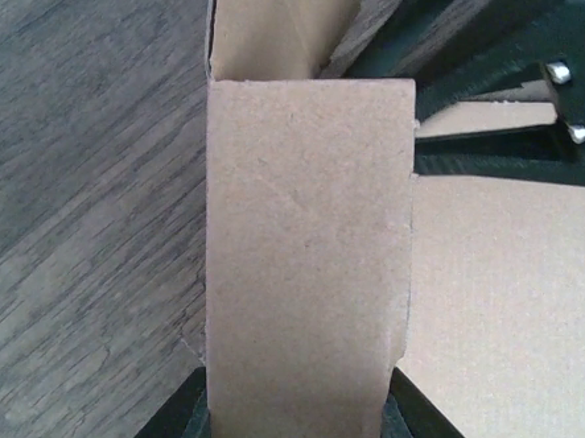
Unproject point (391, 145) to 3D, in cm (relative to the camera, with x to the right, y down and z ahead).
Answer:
(1.4, -1.0, 7.3)

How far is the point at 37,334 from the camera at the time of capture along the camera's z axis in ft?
0.658

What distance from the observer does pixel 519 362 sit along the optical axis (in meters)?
0.211

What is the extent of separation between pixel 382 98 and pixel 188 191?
0.143 m

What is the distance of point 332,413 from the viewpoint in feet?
0.248

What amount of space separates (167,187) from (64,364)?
0.080 meters

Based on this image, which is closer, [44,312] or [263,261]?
[263,261]

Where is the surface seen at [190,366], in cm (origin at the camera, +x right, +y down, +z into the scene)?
(-4.0, 5.8, 20.5)

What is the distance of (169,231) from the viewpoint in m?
0.204

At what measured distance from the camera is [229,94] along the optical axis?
7.3 centimetres

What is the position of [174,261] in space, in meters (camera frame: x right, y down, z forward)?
(-0.046, 0.017, 0.204)

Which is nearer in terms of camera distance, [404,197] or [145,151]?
[404,197]

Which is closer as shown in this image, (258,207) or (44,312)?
(258,207)

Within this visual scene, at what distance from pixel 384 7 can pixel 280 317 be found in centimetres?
17.3

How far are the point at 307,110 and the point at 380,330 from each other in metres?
0.033

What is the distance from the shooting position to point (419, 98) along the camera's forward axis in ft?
0.447

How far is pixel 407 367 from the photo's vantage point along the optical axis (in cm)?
20.9

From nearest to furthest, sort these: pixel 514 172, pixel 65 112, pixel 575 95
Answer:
pixel 575 95
pixel 514 172
pixel 65 112

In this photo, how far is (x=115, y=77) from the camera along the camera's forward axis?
7.94 inches

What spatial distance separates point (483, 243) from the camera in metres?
0.212

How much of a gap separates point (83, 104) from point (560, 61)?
0.166 m

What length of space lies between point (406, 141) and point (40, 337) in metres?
0.181

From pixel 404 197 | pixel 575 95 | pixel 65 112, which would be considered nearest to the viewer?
pixel 404 197
